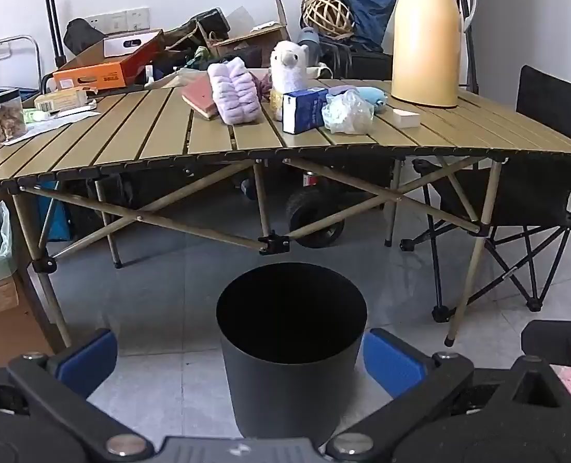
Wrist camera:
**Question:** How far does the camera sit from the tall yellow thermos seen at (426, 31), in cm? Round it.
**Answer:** 63

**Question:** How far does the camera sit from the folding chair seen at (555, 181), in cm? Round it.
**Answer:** 80

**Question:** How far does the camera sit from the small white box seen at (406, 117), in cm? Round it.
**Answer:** 55

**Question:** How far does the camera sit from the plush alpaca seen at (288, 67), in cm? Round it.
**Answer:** 51

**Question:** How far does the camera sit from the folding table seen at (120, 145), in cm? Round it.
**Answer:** 49

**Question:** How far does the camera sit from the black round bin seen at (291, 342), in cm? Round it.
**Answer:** 71

